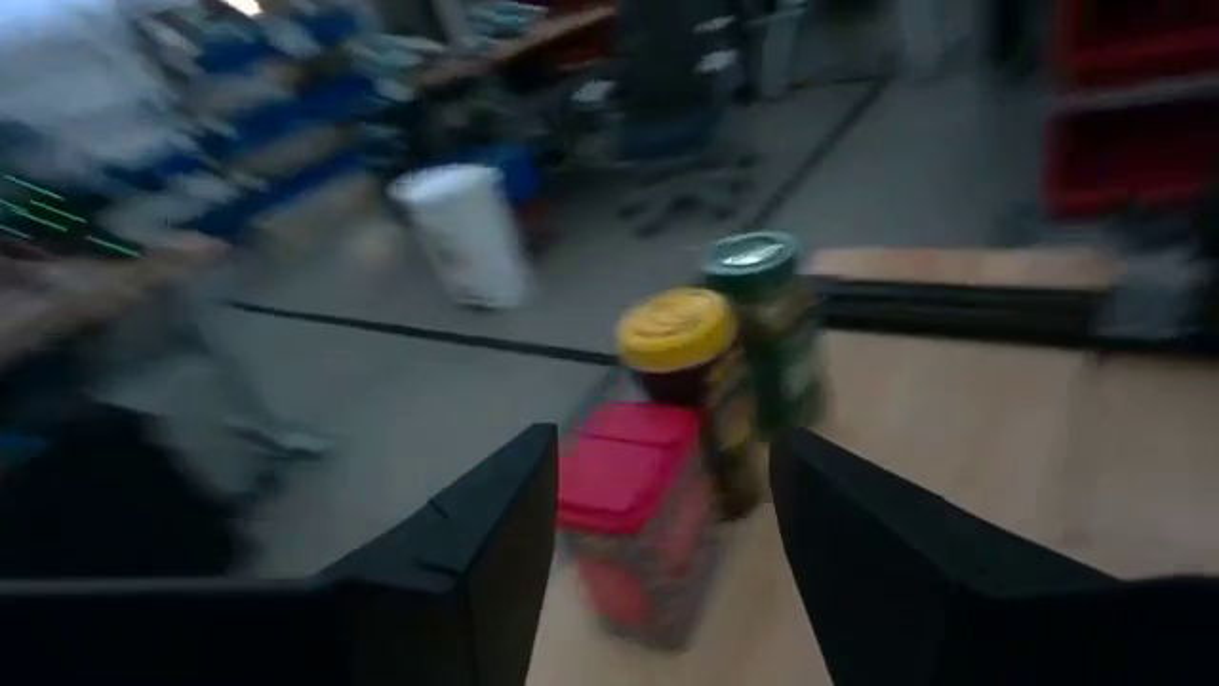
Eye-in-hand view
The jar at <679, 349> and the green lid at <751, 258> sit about 68 mm from each other.
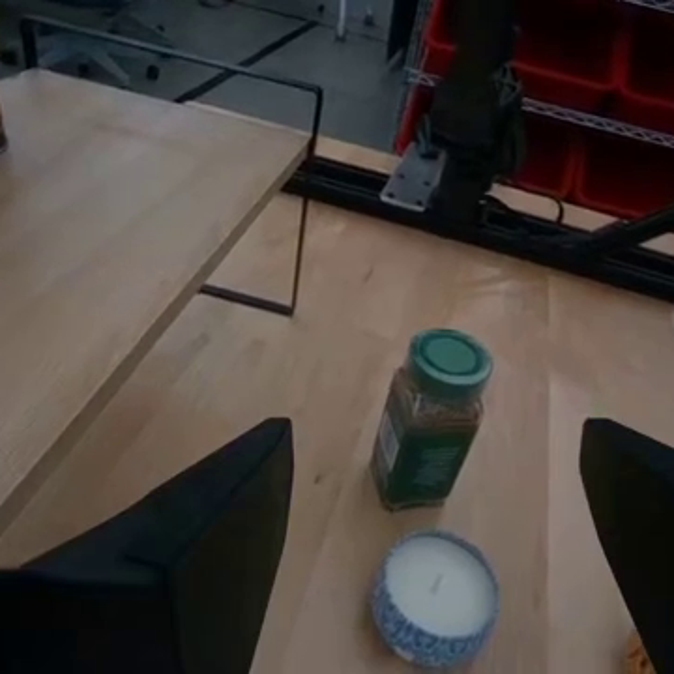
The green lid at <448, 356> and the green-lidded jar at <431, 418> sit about 34 mm from each other.
